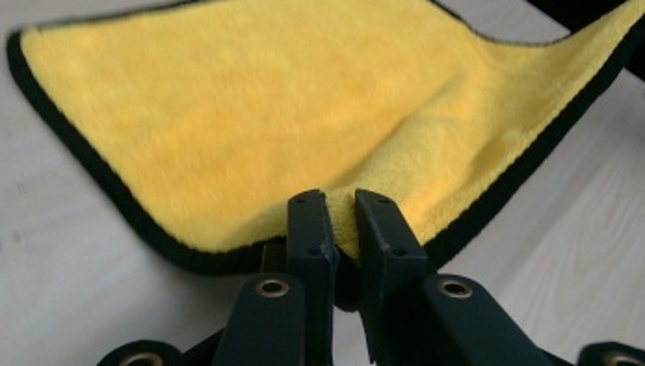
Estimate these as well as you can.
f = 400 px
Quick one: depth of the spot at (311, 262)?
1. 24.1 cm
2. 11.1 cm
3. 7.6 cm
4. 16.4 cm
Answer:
3
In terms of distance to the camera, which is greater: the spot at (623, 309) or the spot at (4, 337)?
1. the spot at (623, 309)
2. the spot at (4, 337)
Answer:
1
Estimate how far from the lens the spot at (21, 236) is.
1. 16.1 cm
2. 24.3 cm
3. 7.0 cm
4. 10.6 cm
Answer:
1
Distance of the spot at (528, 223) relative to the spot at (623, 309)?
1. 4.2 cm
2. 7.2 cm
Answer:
2
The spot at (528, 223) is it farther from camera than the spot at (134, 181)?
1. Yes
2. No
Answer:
1
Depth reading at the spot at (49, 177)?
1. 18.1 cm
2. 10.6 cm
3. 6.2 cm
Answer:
1
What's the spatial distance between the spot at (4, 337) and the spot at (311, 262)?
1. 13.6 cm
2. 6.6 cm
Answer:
1
